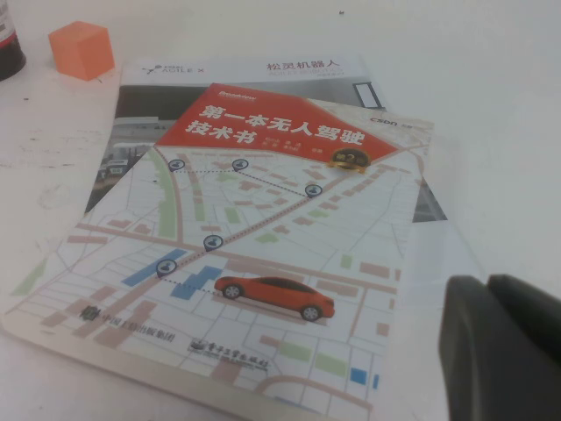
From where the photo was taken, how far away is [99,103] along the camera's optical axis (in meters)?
0.410

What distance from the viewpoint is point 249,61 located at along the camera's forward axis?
46.4 cm

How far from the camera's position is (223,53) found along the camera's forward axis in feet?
1.563

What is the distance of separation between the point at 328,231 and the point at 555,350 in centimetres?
19.9

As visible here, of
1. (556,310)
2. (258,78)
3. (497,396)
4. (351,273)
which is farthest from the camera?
(258,78)

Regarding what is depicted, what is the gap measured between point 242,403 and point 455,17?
1.566 feet

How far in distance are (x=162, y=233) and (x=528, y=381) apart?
233mm

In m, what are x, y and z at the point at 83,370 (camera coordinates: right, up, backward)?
(-0.084, -0.068, -0.237)

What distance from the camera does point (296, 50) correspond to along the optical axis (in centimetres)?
48.3

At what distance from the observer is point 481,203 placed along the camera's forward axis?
0.324m

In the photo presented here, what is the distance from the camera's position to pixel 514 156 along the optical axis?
0.361 m

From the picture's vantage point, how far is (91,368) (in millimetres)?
237

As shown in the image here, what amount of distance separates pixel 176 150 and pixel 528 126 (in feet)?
0.834

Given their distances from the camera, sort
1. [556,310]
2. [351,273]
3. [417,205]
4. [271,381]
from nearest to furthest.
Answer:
1. [556,310]
2. [271,381]
3. [351,273]
4. [417,205]

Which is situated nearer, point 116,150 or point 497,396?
point 497,396

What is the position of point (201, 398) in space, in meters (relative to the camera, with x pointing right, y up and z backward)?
(-0.030, -0.076, -0.220)

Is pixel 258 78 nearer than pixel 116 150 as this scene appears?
No

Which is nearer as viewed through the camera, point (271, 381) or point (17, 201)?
point (271, 381)

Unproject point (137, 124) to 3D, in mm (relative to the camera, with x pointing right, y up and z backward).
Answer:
(-98, 66, -382)

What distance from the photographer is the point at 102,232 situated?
291mm

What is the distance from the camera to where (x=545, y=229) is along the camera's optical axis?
30.8 centimetres

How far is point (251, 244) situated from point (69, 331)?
9.6 centimetres

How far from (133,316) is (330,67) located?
0.294m
